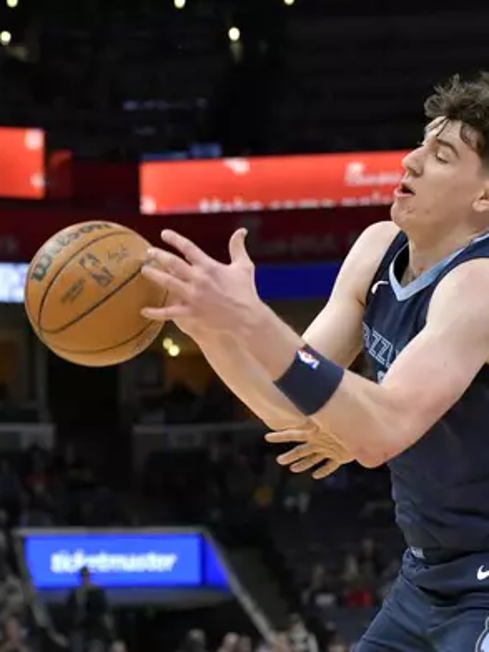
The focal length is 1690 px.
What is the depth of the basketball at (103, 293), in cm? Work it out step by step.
Opposite edges: (94, 221), (94, 367)
Actual size ≈ 30.4 cm
Size in pixels = 367 - 221 = 146 px
Distance from the camera = focal length * actual size / size in pixels = 1690 * 30.4 / 146 = 351.9 cm
